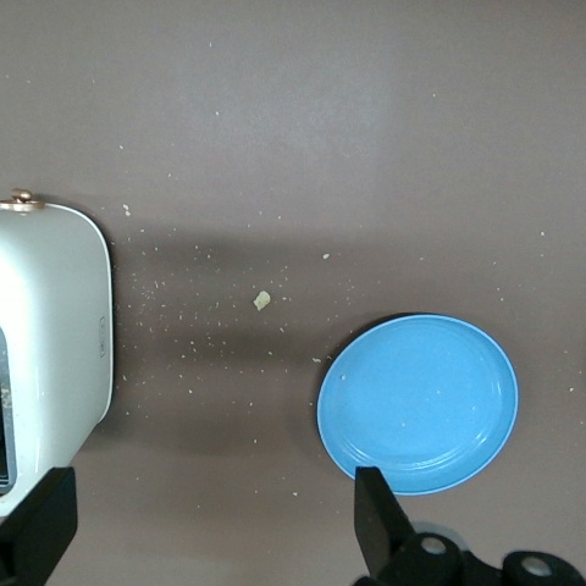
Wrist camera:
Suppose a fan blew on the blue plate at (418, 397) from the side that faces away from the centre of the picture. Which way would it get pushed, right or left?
Left.

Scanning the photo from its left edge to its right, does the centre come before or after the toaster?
After.

